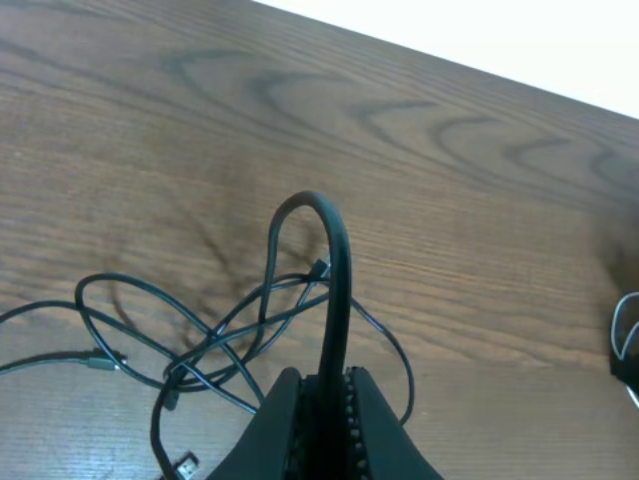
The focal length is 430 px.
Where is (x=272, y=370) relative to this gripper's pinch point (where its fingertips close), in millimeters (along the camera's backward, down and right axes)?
(-290, 82, -43)

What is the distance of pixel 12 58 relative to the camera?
0.378 meters

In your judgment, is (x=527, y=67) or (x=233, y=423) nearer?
(x=233, y=423)

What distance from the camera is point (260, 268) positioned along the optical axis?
0.401 metres

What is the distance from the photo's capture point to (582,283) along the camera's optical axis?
0.511 meters

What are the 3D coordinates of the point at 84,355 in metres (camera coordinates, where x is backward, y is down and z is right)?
(-0.344, 0.092, -0.187)

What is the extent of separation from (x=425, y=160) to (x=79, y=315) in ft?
1.215

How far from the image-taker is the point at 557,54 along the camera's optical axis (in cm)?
50.1

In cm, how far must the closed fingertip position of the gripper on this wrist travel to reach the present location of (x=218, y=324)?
29.9

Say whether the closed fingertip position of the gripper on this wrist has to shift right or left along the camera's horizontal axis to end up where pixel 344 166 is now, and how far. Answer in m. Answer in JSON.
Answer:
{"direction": "right", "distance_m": 0.025}

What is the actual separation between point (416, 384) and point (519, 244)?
0.681 feet

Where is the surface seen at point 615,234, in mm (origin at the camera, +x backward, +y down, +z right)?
(-545, -8, 381)

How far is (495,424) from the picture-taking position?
437mm

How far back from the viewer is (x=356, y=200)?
445mm

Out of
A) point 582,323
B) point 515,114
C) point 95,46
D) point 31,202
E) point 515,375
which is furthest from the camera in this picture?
point 515,114

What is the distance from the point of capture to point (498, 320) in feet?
1.526

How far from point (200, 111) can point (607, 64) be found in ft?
1.564

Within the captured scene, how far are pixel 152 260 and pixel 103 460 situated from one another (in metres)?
0.159

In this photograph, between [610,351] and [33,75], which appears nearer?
[33,75]

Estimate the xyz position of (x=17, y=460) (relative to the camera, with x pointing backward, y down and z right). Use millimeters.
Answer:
(-317, 162, -221)

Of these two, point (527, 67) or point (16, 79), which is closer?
point (16, 79)

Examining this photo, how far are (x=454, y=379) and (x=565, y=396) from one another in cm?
14.2

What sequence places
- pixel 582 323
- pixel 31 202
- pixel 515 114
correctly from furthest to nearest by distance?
pixel 515 114 → pixel 582 323 → pixel 31 202

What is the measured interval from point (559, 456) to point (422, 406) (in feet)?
0.565

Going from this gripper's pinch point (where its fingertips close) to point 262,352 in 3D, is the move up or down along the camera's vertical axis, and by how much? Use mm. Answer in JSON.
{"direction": "down", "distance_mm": 66}

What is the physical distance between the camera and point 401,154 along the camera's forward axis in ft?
1.557

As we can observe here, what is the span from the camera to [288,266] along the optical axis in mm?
410
